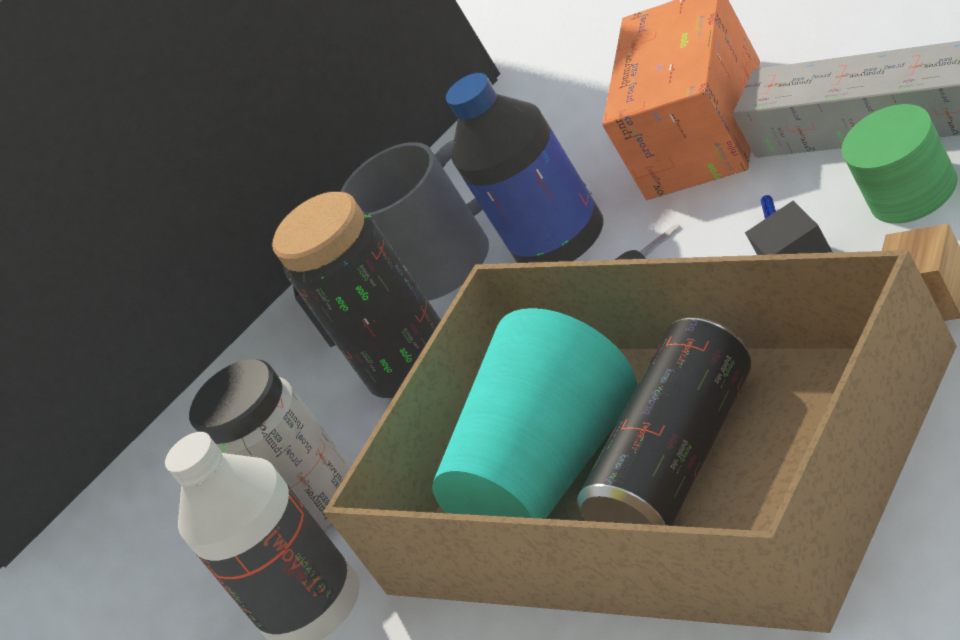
Is the mug @ column 423, row 217 more than 2 metres from where the picture was taken? Return a boolean.
False
From this vantage point, how far off is the spot at pixel column 446, row 393? Give it in m.
Looks like 1.40 metres.
I need to know if the spot at pixel column 170, row 266 is closer than 1 metre to the camera. Return a boolean.
False
depth of the spot at pixel column 277, row 354
Give it in m.
Close to 1.60 metres.
